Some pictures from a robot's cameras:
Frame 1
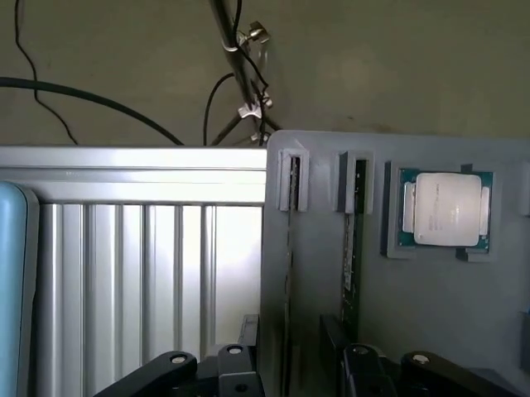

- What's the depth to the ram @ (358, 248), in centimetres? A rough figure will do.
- About 19cm.
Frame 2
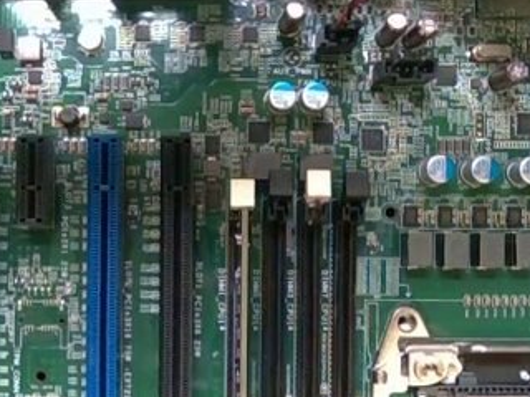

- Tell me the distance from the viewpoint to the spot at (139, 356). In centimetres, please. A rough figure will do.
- The depth is 19cm.
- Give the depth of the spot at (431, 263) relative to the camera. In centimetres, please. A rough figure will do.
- About 19cm.
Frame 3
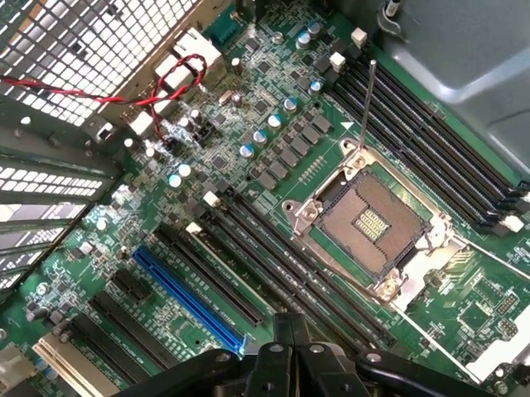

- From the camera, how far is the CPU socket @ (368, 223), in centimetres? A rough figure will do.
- Roughly 22cm.
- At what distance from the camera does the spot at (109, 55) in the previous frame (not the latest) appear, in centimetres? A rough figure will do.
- It's roughly 19cm from the lens.
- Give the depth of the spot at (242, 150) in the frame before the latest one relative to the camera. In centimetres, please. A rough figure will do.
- About 19cm.
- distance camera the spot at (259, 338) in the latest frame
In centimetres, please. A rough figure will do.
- It's 21cm away.
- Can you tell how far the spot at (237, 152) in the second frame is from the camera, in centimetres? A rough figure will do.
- About 19cm.
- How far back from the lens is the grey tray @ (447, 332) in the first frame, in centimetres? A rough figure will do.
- It's roughly 20cm from the lens.
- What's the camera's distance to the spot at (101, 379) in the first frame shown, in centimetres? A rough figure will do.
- 21cm, roughly.
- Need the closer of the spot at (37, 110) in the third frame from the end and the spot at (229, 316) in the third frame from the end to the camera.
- The spot at (229, 316) in the third frame from the end is closest.
